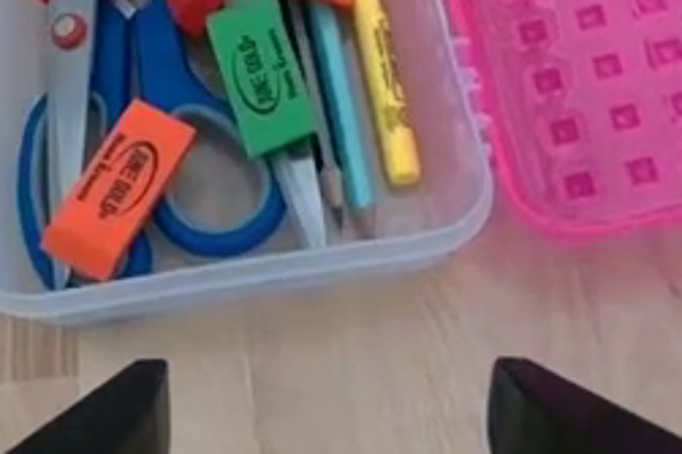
> Mirror this picture across its vertical midline: is the orange eraser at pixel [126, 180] now right or left of centre? Return JSON.
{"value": "right"}
> Does the left half of the photo contain less or more of the orange eraser than the right half? Return JSON.
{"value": "more"}
